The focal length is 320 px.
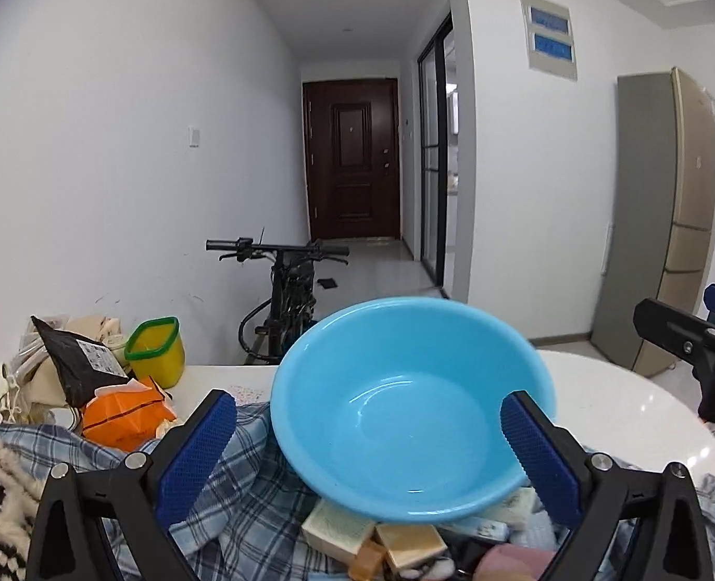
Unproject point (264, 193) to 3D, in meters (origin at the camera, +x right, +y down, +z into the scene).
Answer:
(-0.688, -0.711, 2.213)

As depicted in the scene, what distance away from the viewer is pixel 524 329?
1.775 metres

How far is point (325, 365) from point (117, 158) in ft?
2.805

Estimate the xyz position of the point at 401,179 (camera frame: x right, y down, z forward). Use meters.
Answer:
(0.570, -1.456, 3.983)

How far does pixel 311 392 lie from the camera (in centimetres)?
36.8

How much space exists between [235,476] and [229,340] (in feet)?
4.539

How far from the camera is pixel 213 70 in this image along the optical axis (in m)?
1.174

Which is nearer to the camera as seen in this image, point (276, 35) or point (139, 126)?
point (139, 126)

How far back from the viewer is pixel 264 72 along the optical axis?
1.965 meters

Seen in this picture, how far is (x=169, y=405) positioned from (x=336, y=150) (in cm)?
398.5

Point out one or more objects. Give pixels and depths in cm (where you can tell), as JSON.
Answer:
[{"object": "blue plaid shirt", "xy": [244, 500]}, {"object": "bicycle", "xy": [286, 287]}, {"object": "white table", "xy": [619, 406], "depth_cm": 38.6}, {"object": "black bag", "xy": [77, 365]}, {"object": "light blue plastic basin", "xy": [411, 406], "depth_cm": 42.5}, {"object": "orange packet", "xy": [124, 417], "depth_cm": 33.0}]

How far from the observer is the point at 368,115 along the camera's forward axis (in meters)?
3.665

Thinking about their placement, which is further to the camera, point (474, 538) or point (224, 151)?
point (224, 151)

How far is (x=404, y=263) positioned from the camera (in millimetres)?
3415

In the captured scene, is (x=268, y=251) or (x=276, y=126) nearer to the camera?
(x=268, y=251)

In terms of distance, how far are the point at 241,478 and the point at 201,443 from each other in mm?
231

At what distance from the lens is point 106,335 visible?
0.508 meters

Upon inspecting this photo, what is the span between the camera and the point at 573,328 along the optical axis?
5.792 ft
